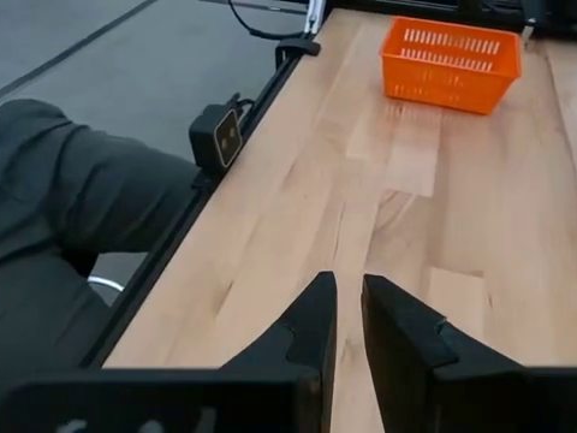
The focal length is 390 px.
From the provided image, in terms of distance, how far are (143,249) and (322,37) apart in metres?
0.415

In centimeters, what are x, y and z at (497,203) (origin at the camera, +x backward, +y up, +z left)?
(-34.7, 1.2, -19.2)

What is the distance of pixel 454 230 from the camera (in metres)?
0.328

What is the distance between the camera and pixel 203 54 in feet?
7.629

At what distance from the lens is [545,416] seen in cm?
3.5

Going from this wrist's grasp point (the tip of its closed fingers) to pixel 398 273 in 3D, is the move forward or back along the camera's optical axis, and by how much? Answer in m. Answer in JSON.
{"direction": "forward", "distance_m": 0.193}

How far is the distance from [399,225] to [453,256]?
52 millimetres

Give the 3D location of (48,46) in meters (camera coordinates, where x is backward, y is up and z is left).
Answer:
(-2.460, 1.026, 1.440)

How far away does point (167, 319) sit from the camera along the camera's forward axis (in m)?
0.282

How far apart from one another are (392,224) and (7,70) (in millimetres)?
2669

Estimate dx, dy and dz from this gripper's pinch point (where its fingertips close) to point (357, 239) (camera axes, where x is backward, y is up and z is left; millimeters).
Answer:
(-216, 0, -40)

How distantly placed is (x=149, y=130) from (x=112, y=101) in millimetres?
347

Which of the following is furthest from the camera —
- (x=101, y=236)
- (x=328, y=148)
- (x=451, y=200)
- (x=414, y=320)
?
(x=101, y=236)

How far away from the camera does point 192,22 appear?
2619mm

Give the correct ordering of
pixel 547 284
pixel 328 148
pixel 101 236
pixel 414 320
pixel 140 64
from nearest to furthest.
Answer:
1. pixel 414 320
2. pixel 547 284
3. pixel 328 148
4. pixel 101 236
5. pixel 140 64

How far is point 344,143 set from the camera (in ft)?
1.348

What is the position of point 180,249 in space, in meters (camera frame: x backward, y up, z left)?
(-0.323, -0.027, 0.086)

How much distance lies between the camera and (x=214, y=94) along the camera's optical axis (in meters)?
2.039

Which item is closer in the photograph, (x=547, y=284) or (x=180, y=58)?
(x=547, y=284)

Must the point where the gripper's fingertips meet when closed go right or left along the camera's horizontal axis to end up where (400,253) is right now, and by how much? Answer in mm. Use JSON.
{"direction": "right", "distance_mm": 73}

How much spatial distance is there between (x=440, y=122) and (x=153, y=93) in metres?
1.917

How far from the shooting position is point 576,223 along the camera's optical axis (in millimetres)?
329

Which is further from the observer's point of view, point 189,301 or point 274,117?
point 274,117

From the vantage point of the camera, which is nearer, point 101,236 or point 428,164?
point 428,164

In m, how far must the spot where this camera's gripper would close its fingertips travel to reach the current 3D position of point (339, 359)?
0.169

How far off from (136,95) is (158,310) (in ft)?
6.592

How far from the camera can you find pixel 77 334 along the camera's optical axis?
45.6 cm
